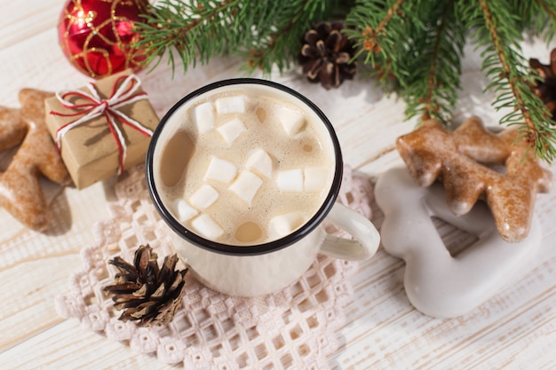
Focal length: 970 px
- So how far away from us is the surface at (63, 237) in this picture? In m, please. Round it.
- I'd estimate 0.48 metres.
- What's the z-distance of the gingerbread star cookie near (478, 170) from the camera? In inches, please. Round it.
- 18 inches from the camera.
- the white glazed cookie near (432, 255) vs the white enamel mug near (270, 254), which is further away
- The more distant is the white glazed cookie.
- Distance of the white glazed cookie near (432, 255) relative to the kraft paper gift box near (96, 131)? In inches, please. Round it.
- Somewhere around 7 inches.
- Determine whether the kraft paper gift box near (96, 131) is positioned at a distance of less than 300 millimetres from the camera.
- no
